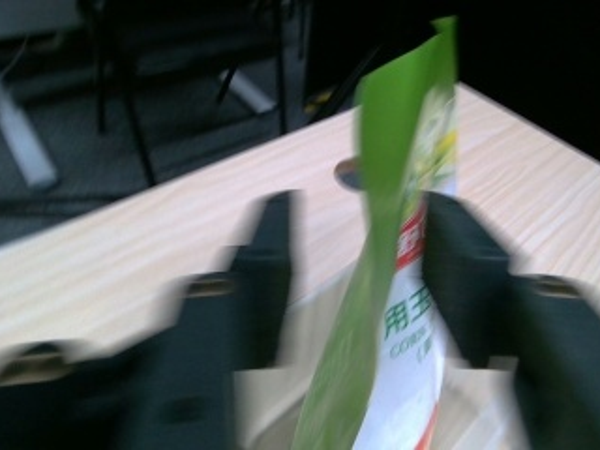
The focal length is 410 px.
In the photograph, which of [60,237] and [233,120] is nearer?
[60,237]

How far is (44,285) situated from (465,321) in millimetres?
278

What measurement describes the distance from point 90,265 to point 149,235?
4.3 cm

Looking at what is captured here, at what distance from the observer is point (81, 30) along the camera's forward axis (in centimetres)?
179.7

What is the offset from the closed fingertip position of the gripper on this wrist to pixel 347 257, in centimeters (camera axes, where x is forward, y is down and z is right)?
(20.1, 2.3, 1.9)

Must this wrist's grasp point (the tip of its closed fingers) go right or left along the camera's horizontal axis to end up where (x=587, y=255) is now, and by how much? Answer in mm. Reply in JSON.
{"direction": "right", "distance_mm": 232}

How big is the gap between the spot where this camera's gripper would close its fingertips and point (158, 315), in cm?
19.7

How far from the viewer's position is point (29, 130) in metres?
1.308

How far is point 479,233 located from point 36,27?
5.047 feet

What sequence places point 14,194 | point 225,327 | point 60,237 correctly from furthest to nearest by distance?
1. point 14,194
2. point 60,237
3. point 225,327

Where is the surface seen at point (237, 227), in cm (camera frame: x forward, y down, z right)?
(32.2, 0.2, -4.8)

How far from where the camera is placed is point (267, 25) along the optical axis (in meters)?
1.087

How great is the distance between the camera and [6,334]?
25.1 cm

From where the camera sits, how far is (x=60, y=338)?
0.252m

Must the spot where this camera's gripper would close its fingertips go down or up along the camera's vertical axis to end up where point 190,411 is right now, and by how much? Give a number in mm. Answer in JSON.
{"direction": "down", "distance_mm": 21}

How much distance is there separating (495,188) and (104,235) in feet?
1.132

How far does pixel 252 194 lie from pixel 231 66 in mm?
791

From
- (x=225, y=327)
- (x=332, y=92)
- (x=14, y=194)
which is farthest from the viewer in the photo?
(x=332, y=92)

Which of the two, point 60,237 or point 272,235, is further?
point 60,237

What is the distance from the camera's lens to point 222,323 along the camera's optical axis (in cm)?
6.6

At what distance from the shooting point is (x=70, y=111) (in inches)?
57.31

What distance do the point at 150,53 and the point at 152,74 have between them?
0.049m

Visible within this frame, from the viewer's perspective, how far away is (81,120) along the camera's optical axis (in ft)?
4.676

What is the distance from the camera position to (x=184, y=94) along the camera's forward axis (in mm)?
1583

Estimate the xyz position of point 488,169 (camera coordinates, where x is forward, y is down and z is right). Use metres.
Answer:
(0.404, -0.057, 0.194)

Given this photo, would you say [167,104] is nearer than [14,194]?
No

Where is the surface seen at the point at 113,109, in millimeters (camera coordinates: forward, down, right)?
(1482, -406, -652)
